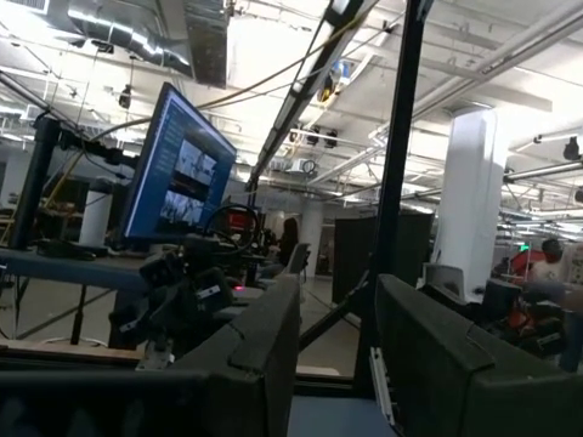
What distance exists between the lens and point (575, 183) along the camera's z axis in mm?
5306

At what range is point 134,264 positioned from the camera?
1.265 meters

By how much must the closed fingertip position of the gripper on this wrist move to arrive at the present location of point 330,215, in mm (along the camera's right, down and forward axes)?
(575, -64, 5723)

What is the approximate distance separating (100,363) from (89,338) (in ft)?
8.499

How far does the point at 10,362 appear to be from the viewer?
2.266ft

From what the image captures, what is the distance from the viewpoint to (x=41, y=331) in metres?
3.166

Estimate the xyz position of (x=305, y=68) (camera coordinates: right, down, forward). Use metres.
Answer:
(0.101, -1.066, 2.800)

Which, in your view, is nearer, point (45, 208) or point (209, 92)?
point (45, 208)

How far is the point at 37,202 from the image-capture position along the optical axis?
1.186 meters

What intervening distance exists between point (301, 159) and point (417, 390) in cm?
575.3

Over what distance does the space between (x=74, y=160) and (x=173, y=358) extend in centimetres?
81.2

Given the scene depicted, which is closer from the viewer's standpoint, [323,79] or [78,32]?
[323,79]

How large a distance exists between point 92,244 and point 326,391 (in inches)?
39.19

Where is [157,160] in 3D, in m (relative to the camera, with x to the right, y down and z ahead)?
(-0.366, -0.158, 1.088)

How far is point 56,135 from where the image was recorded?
47.11 inches

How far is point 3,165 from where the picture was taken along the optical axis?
5017 mm

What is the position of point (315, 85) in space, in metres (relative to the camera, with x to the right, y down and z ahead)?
(0.174, -0.966, 2.861)

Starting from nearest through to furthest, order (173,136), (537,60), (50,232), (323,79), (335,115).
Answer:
(173,136)
(50,232)
(323,79)
(537,60)
(335,115)

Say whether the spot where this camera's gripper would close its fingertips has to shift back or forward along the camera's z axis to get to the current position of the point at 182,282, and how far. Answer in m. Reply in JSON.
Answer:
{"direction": "forward", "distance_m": 0.479}

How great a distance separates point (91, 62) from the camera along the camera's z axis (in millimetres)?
4595

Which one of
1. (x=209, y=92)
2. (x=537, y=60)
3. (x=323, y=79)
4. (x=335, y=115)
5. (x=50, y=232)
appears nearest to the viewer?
(x=50, y=232)

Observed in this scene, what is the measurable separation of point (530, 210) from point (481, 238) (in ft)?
6.963

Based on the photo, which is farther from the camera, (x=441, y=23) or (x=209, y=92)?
(x=209, y=92)

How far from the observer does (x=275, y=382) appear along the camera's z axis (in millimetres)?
63

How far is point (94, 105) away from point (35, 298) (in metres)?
2.550

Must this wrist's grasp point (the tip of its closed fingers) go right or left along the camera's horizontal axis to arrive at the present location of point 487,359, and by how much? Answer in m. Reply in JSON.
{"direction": "right", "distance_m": 0.017}

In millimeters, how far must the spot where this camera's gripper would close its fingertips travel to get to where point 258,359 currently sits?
51
